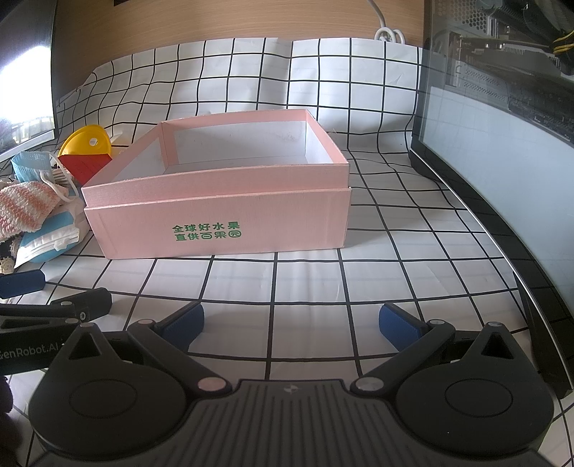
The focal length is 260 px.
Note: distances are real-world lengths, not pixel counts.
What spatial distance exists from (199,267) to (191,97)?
11.97 inches

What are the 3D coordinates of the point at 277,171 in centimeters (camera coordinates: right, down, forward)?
(-0.6, -4.8, 17.0)

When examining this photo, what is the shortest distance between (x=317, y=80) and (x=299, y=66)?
38 mm

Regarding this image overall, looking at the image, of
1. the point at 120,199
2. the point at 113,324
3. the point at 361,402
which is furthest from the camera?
the point at 120,199

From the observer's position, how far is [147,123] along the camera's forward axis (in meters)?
0.35

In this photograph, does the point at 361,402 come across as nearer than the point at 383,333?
Yes

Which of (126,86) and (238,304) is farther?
(126,86)

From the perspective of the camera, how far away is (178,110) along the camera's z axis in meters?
0.36

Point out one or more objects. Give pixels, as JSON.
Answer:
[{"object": "computer case", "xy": [502, 108]}]

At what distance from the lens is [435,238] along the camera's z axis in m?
0.22

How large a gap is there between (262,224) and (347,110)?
262 mm

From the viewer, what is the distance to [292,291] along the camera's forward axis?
175 mm

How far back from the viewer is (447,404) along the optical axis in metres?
0.04

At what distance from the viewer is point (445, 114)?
9.68 inches

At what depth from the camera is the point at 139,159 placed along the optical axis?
24.7 cm

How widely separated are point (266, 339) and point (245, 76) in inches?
14.18

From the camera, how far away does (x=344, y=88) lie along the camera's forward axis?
0.33 meters

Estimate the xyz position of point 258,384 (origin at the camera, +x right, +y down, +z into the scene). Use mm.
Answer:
(-7, 33, 57)
